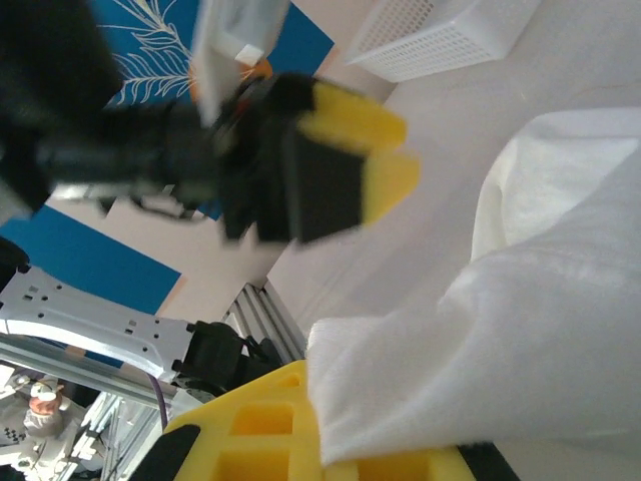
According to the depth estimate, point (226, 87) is 190 mm from the camera.
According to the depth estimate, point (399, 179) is 180 mm from the camera.
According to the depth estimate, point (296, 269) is 681 mm from the camera.
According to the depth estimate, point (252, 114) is 189 mm from the camera.
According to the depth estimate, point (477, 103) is 516 mm from the camera.
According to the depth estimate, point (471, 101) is 529 mm from the camera.
